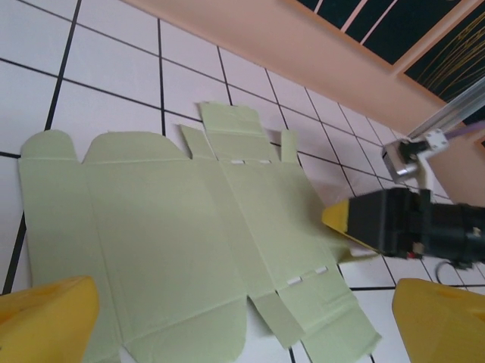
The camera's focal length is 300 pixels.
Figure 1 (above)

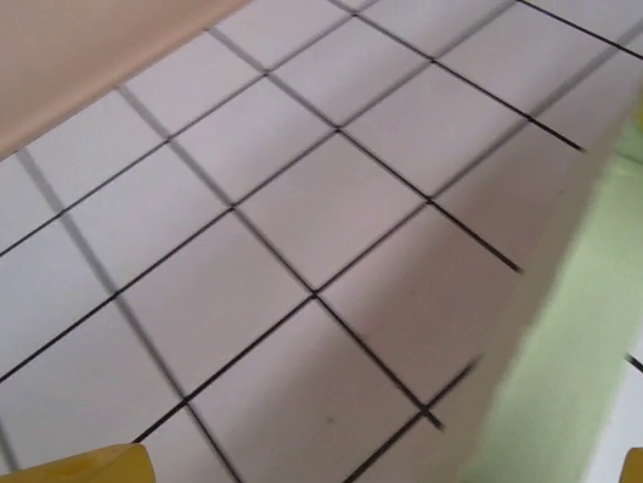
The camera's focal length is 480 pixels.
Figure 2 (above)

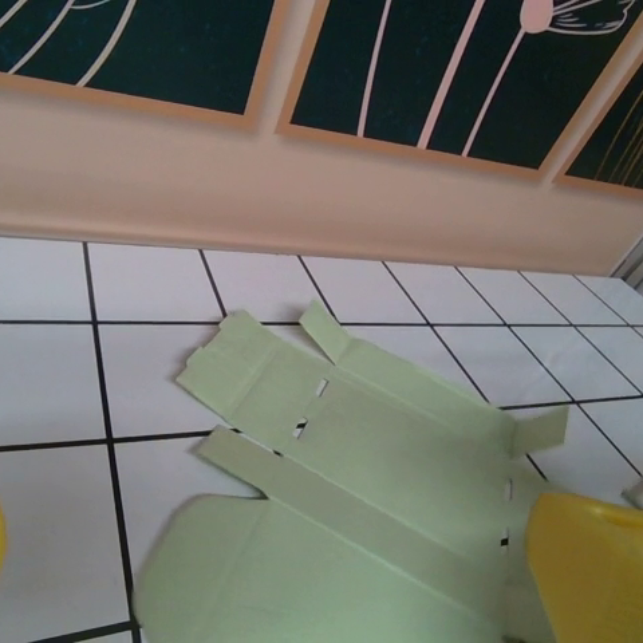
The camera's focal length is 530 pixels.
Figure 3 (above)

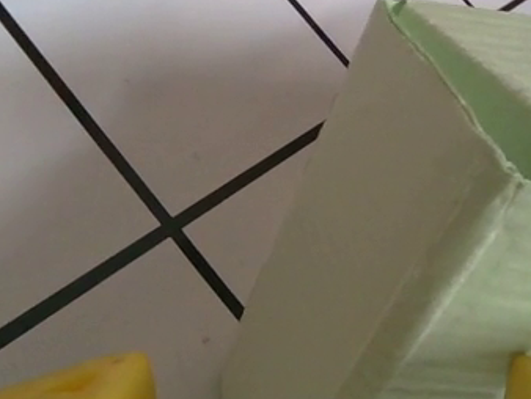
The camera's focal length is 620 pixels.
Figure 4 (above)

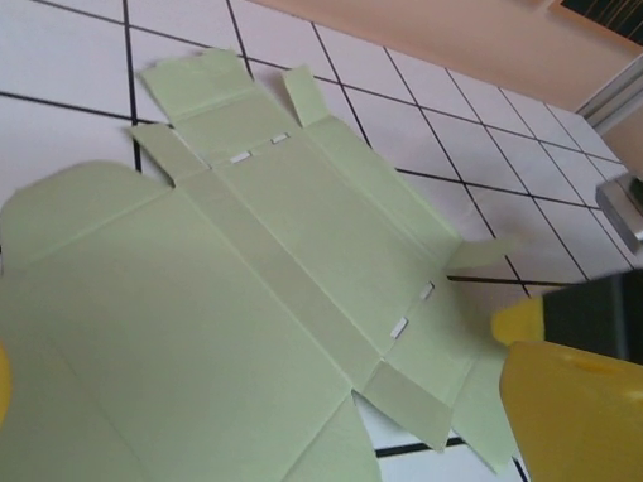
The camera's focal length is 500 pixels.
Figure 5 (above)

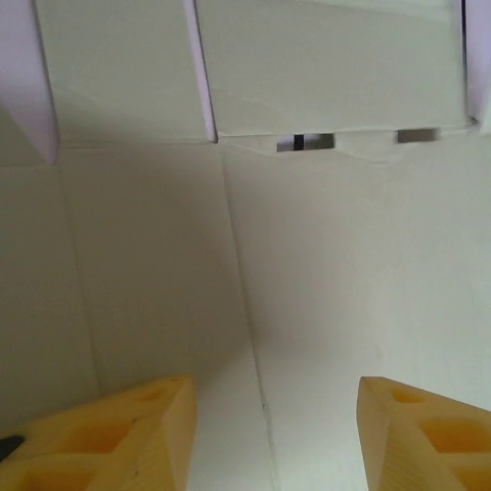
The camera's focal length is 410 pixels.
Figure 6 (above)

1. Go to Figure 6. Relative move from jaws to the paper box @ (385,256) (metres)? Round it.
For the jaws to reach the paper box @ (385,256), they need to travel 0.04 meters to the right, 0.00 meters up and 0.06 meters forward.
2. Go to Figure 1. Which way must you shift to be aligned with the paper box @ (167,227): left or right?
Relative to my fingers, the paper box @ (167,227) is on my left.
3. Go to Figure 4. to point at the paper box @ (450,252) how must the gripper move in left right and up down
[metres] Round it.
For the TCP to aim directly at the paper box @ (450,252), the required in-plane correction is 0.01 meters to the right and 0.03 meters up.
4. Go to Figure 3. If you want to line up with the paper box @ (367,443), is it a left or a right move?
Measured against the claw, the paper box @ (367,443) lies right.
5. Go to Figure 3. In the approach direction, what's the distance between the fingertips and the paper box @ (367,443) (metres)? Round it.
In the gripper's forward direction, the gap from the tips to the paper box @ (367,443) measures 0.22 meters.
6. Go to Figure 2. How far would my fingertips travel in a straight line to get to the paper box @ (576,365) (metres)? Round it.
Measured from the fingertips, the paper box @ (576,365) is 0.10 meters away.
